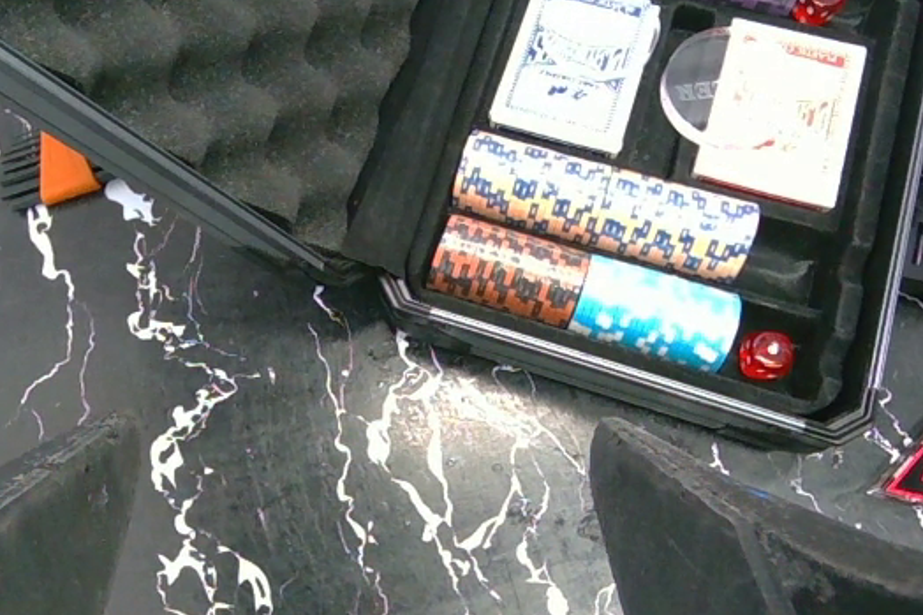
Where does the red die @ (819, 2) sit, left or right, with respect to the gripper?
Right.
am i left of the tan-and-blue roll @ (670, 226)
Yes.
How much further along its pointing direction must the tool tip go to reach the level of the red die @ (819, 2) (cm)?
Roughly 29.7 centimetres.
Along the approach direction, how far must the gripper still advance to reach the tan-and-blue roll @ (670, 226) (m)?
Roughly 0.176 metres.
